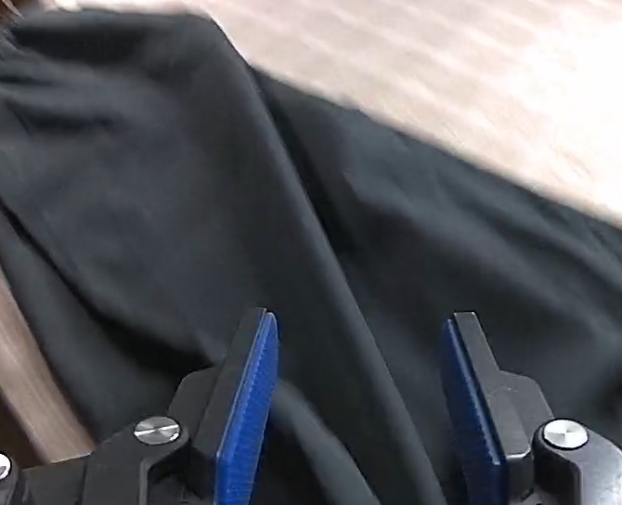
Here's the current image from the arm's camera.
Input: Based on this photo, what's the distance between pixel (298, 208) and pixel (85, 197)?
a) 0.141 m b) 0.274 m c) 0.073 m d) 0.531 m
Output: a)
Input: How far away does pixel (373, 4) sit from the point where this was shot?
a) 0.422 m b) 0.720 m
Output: a)
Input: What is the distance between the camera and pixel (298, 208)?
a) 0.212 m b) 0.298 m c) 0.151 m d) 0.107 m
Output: b)
